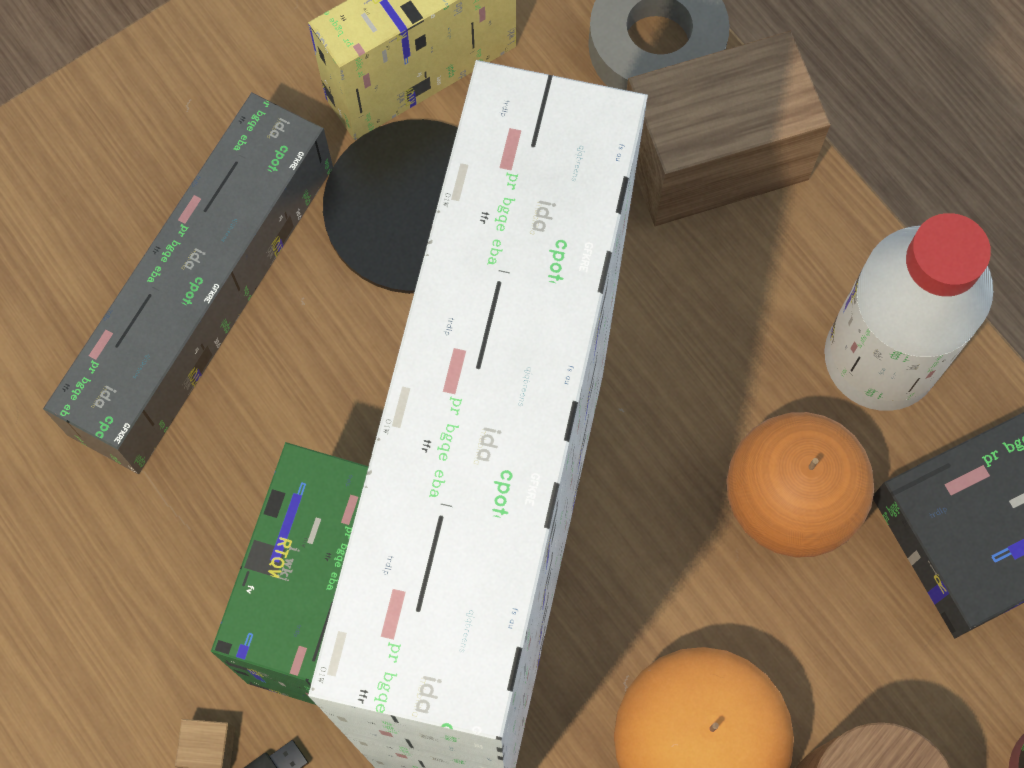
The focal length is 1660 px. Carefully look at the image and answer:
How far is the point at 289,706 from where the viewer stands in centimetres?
71.7

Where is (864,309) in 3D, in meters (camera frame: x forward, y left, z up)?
(0.685, -0.146, 0.031)

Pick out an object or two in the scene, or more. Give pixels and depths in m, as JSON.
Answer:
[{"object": "box", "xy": [403, 52], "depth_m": 0.753}]

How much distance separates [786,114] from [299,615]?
0.31 meters

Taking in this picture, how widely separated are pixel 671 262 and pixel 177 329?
0.758 ft

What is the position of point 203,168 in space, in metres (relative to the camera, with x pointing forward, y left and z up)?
(0.748, 0.139, 0.097)

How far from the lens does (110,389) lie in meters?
0.72

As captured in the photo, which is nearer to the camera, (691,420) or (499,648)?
(499,648)

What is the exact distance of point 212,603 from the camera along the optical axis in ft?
2.40

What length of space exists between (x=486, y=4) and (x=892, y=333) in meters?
0.24

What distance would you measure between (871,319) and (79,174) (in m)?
0.38

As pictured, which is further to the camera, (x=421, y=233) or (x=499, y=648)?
(x=421, y=233)

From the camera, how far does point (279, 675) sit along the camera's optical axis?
0.64 meters

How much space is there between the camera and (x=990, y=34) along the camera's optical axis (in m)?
1.74

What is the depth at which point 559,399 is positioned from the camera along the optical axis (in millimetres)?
470

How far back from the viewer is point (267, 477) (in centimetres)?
74.8

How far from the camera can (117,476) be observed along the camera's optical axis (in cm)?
74.9
